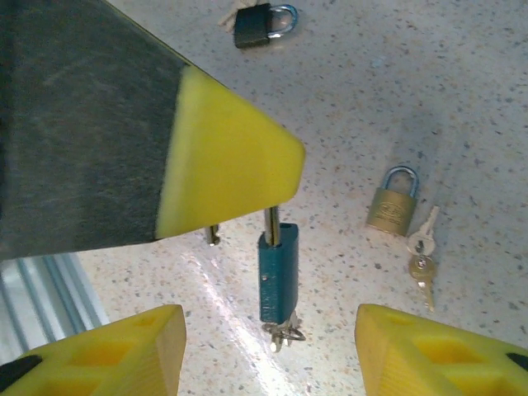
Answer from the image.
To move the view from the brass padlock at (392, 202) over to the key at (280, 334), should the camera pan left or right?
left
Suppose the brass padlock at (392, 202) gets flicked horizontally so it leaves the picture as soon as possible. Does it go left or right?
right
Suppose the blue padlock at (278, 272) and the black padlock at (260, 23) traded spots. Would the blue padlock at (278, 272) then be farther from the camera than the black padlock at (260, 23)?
yes
